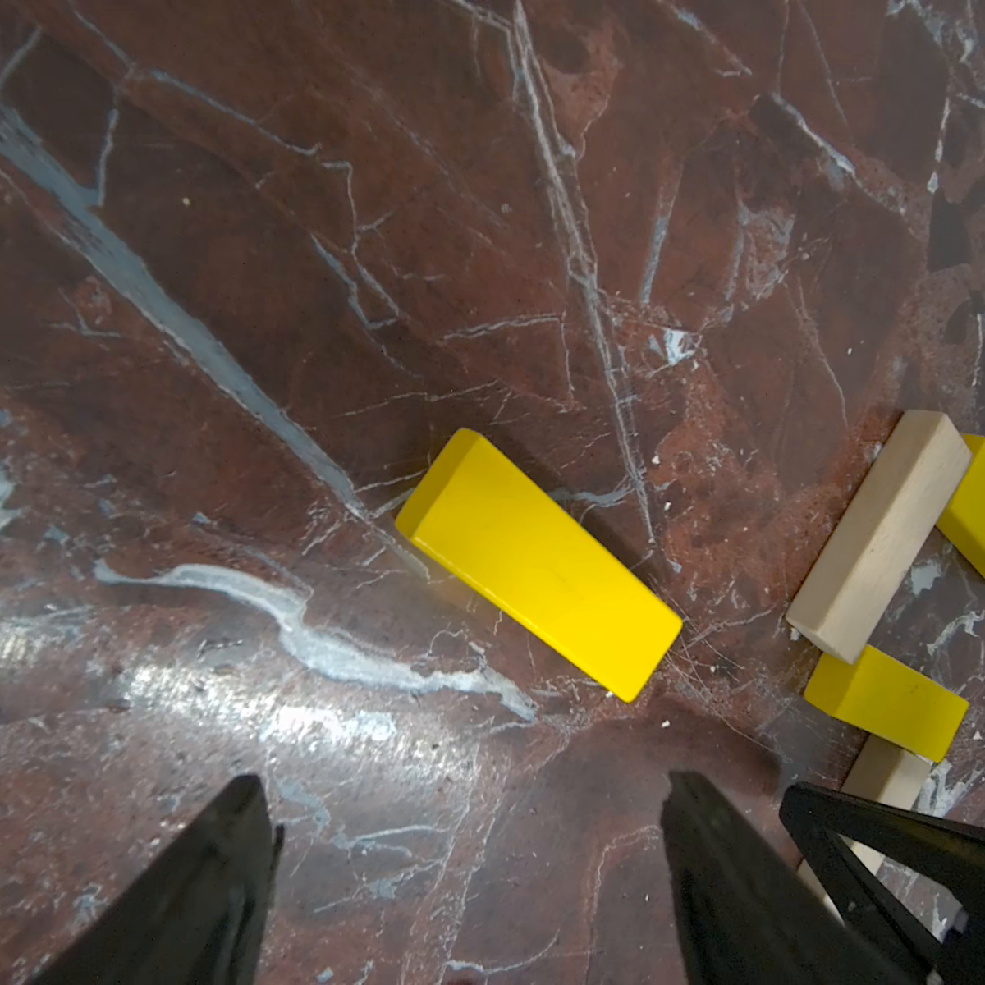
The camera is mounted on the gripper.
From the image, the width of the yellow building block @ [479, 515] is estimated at 29 mm.
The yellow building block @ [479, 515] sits 137 mm from the camera.
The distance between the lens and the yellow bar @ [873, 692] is 218 mm.
